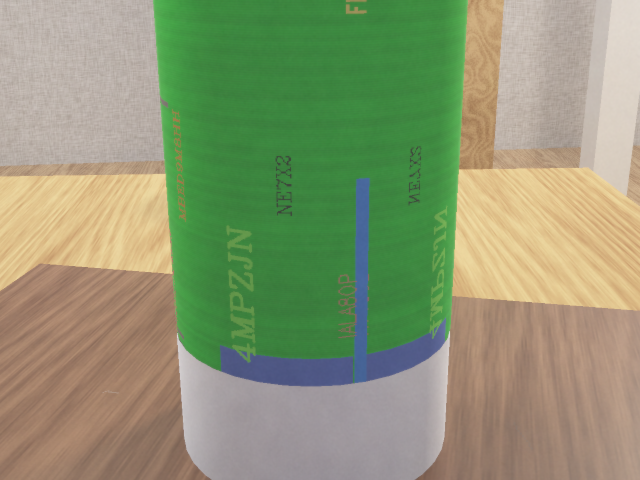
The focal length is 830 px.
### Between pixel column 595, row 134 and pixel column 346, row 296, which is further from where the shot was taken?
pixel column 595, row 134

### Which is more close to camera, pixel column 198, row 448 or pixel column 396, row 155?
pixel column 396, row 155

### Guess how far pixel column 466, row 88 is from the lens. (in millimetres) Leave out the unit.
1706

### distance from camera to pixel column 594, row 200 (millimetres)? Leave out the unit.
526

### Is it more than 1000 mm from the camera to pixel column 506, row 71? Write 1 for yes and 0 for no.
1

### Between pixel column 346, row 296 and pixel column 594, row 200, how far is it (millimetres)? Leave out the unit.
350

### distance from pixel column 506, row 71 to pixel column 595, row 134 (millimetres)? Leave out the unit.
857

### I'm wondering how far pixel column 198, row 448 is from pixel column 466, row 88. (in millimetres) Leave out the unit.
1534

